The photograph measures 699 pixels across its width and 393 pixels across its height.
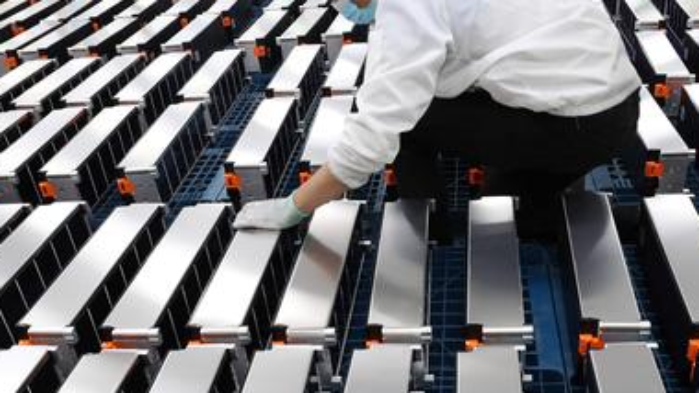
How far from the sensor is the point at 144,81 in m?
5.21

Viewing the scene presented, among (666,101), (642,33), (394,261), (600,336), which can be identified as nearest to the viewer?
(600,336)

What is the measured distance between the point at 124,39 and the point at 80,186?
313 cm

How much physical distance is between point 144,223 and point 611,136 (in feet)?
6.98

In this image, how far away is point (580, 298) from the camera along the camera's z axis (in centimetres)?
251

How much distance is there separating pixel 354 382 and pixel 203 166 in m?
2.82

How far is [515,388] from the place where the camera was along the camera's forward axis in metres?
2.18

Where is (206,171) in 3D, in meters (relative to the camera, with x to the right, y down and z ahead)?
(-0.92, -0.16, 4.72)

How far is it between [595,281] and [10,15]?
730cm

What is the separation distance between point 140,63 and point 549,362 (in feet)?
14.2

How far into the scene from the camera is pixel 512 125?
9.58 ft

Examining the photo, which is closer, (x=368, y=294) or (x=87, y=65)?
(x=368, y=294)

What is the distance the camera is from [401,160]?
3.34m

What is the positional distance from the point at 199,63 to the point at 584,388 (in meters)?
4.79

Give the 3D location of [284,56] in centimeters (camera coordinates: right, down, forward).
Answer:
(-55, -121, 617)

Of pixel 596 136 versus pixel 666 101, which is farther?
pixel 666 101

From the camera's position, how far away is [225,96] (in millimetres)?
5440

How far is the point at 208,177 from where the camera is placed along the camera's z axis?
15.3 ft

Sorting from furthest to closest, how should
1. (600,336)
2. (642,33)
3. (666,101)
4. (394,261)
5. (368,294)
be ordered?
(642,33)
(666,101)
(368,294)
(394,261)
(600,336)

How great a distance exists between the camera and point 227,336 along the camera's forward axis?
254 cm

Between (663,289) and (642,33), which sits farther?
(642,33)

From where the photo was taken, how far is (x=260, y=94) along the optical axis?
19.4 ft

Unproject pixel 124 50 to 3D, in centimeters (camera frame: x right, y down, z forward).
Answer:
(-186, -121, 610)
